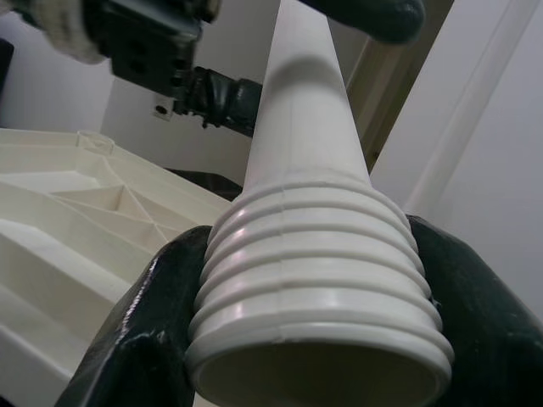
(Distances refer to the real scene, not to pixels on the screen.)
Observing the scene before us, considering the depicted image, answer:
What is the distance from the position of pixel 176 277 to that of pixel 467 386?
5.4cm

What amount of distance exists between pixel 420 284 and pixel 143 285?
0.168 ft

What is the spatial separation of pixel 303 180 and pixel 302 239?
13 millimetres

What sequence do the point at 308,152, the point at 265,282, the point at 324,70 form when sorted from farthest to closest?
1. the point at 324,70
2. the point at 308,152
3. the point at 265,282

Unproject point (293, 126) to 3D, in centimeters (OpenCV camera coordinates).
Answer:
(0.6, -1.9, 9.1)

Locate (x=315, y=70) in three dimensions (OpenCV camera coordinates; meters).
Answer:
(0.014, -0.042, 0.111)

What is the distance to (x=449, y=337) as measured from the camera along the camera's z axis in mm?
61

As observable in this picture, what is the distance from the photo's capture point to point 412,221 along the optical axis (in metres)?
0.08

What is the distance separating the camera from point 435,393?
0.198ft

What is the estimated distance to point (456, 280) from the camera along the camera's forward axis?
64 millimetres

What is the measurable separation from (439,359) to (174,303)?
0.05 meters

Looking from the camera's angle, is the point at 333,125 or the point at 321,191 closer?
the point at 321,191

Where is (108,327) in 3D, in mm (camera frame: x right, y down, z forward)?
(-29, 23, 60)

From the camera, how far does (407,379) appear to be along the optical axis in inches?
2.35

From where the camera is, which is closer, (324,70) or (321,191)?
(321,191)

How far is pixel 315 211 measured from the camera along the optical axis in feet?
0.20

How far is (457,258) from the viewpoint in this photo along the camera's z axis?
0.219 ft

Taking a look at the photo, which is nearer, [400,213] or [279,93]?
[400,213]

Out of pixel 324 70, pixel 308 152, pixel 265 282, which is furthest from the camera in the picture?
pixel 324 70

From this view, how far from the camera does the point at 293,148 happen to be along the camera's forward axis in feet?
0.27

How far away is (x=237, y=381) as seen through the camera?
0.212 ft

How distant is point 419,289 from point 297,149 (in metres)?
0.04
